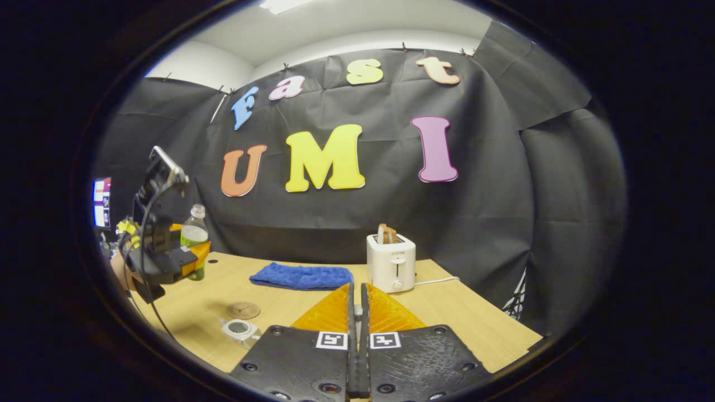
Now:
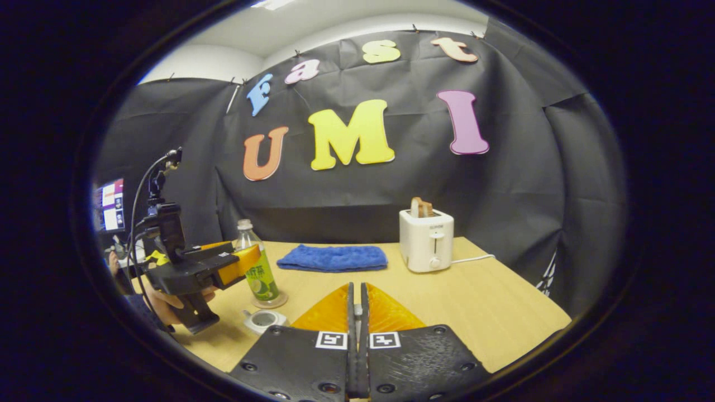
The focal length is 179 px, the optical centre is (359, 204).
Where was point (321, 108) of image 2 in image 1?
[299, 129]
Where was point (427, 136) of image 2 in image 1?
[398, 163]
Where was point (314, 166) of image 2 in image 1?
[288, 188]
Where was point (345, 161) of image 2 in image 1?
[318, 185]
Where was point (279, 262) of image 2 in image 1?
[252, 278]
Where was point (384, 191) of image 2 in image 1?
[353, 216]
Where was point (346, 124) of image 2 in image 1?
[321, 148]
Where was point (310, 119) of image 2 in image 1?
[288, 140]
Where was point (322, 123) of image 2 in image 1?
[299, 145]
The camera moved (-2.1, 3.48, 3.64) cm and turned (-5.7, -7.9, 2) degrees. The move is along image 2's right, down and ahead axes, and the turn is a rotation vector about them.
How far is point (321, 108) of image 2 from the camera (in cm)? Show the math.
Match in image 1: (299, 129)
Lens distortion: too large to triangulate
Estimated depth ≈ 73.4 cm
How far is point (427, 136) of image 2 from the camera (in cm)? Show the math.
Match in image 1: (398, 163)
Lens distortion: too large to triangulate
Estimated depth ≈ 59.5 cm
